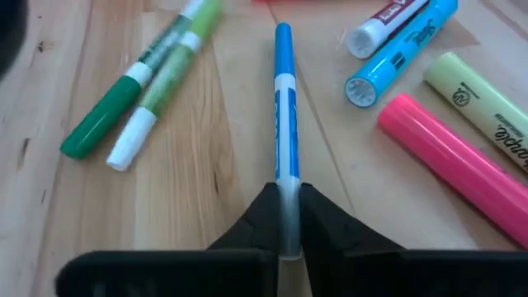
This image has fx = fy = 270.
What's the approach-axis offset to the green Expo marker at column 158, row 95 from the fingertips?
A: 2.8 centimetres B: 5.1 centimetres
A: 2.8 centimetres

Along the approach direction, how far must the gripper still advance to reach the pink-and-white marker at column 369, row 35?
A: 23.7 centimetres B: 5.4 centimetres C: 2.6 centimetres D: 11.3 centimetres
B: 5.4 centimetres

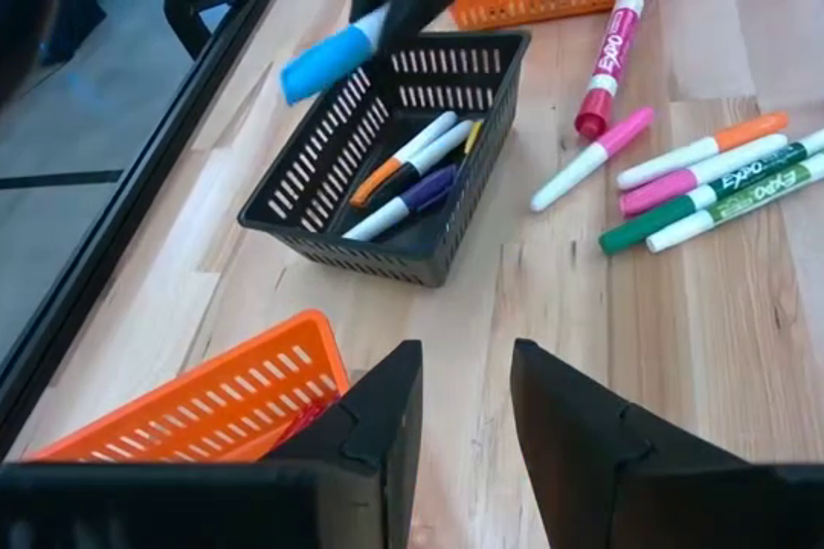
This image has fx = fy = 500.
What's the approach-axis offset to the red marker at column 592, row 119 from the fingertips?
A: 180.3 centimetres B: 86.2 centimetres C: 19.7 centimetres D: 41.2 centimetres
C: 19.7 centimetres

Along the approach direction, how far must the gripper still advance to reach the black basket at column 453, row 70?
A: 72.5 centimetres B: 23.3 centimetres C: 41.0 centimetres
B: 23.3 centimetres

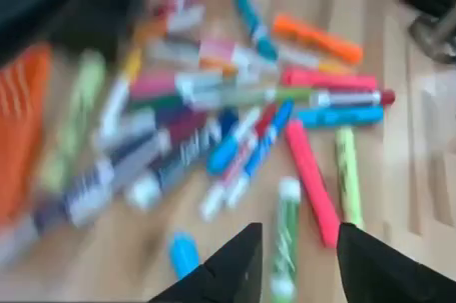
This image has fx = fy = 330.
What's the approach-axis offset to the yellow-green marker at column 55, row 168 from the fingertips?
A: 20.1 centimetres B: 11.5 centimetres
B: 11.5 centimetres

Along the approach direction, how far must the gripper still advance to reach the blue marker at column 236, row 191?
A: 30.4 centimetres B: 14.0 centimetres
B: 14.0 centimetres

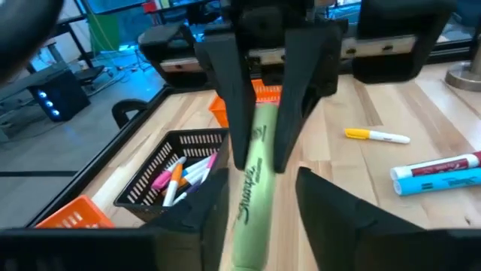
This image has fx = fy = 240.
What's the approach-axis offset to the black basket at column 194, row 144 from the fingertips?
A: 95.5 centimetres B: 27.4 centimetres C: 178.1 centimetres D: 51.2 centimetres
B: 27.4 centimetres

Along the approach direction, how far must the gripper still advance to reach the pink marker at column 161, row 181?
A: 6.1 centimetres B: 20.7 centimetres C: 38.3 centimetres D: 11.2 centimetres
B: 20.7 centimetres

